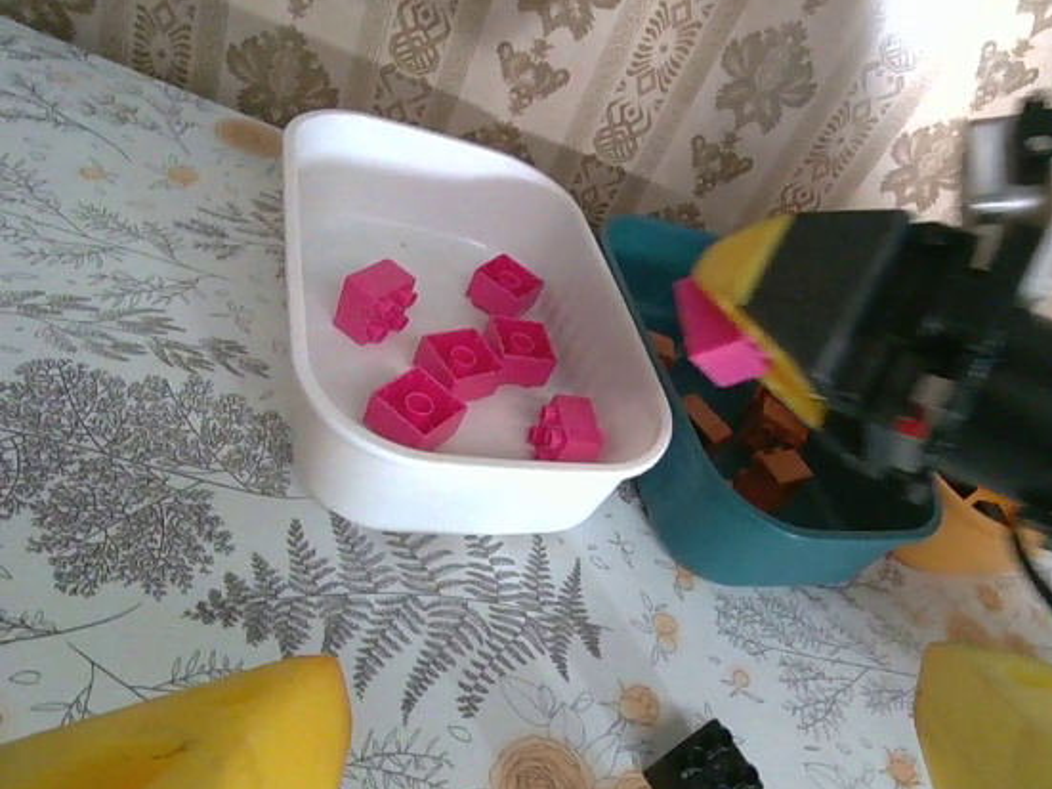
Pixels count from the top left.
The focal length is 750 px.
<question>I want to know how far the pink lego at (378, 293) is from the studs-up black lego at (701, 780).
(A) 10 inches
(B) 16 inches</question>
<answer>A</answer>
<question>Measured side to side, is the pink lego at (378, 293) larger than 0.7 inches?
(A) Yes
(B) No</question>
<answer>A</answer>
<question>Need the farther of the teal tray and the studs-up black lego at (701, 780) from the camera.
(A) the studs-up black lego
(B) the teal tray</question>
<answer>B</answer>
